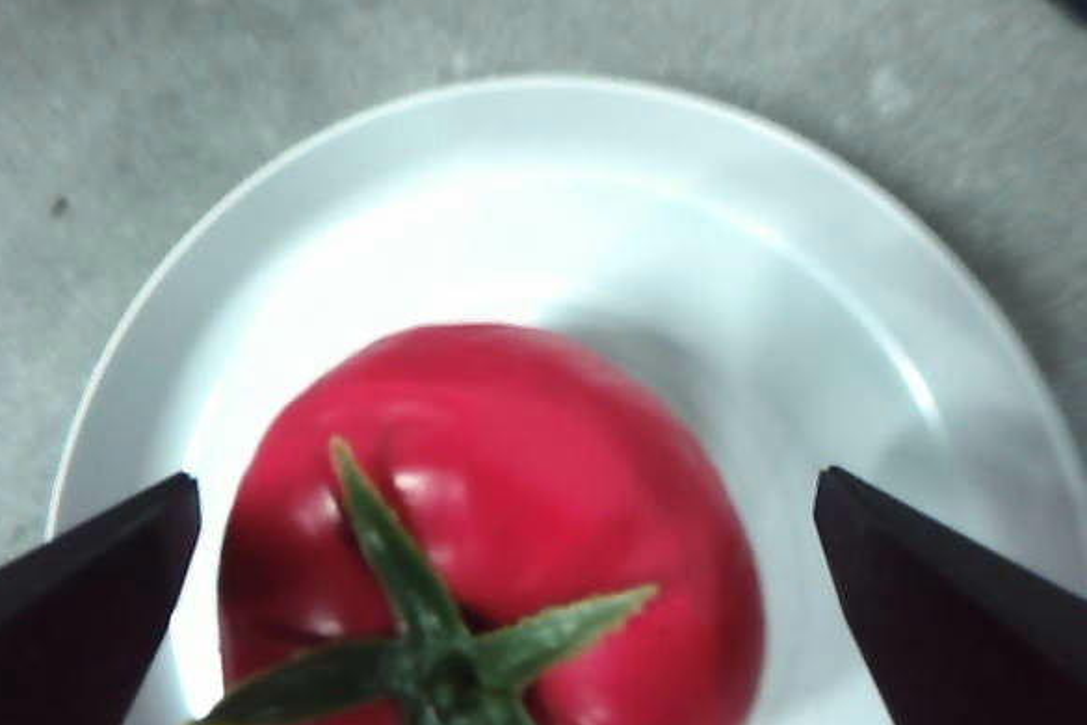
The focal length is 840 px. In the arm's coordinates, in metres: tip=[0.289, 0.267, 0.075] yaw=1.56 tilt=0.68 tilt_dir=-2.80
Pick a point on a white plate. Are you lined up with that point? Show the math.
White plate: at (654, 224)
Spot straight below the gripper: (513, 496)
Error right in the picture ≈ 0.019 m
Error up in the picture ≈ 0.052 m
Picture right, in the arm's axes = (cos(yaw), sin(yaw)) = (cos(1.56), sin(1.56)) = (0.011, 1.000)
Picture up, in the arm's axes = (-sin(yaw), cos(yaw)) = (-1.000, 0.011)
Move = error right × picture right + error up × picture up = 0.019 × (0.011, 1.000) + 0.052 × (-1.000, 0.011) = (-0.052, 0.020) m
Goal = tip + move = (0.289, 0.267) + (-0.052, 0.020) = (0.237, 0.287) m
Length of the move = √((-0.052)² + 0.020²) = 0.056 m
Lined up (within 0.02 m)? 0.056 ≥ 0.02, so no
